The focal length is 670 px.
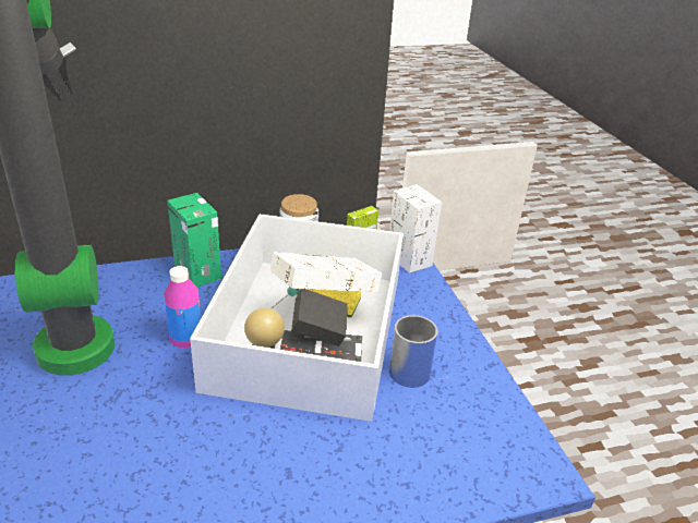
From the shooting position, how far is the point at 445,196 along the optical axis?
9.186 feet

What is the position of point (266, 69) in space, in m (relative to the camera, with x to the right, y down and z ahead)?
(-0.192, -0.448, 1.548)

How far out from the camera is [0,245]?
5.257ft

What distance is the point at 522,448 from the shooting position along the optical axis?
1.06m

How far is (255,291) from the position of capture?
53.31 inches

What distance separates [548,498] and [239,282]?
65.8 cm

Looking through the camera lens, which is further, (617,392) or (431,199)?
(617,392)

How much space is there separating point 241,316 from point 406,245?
1.258ft

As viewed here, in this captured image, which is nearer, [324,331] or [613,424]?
[324,331]

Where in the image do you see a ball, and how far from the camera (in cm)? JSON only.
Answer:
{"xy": [264, 327], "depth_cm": 107.5}

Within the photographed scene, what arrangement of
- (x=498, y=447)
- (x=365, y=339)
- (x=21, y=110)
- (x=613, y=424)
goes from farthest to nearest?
1. (x=613, y=424)
2. (x=365, y=339)
3. (x=498, y=447)
4. (x=21, y=110)

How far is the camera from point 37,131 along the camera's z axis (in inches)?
36.67

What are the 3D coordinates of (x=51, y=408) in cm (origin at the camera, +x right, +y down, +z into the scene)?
(-48.1, 23.7, 107.6)

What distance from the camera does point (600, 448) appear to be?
2.22 metres

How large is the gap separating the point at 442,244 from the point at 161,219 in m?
1.54

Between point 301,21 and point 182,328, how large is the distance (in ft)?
2.50

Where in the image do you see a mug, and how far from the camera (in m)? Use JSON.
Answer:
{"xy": [411, 354], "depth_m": 1.114}

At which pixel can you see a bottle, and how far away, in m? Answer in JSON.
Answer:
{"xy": [181, 307], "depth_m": 1.158}

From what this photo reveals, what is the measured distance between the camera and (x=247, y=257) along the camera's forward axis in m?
1.30

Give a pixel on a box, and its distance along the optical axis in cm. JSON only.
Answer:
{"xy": [320, 317], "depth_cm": 111.2}

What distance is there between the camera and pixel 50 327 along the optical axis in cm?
111.3
